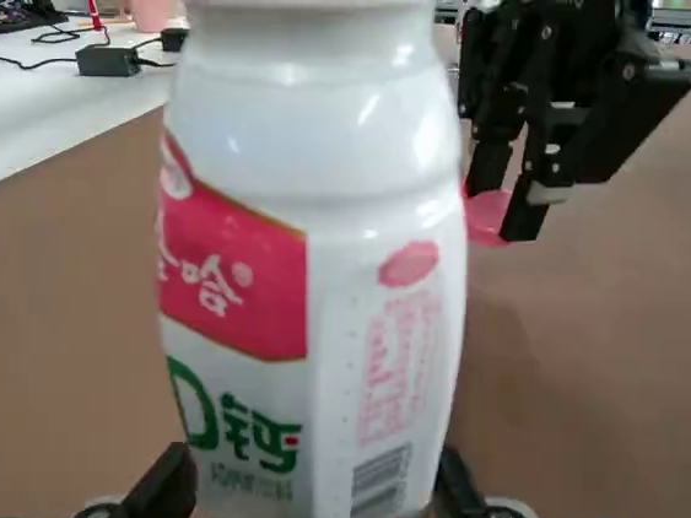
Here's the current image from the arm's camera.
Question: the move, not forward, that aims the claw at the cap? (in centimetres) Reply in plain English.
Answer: 9.3 centimetres right and 8.4 centimetres up to line up with the cap.

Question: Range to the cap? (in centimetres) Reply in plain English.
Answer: That's 28.5 centimetres.

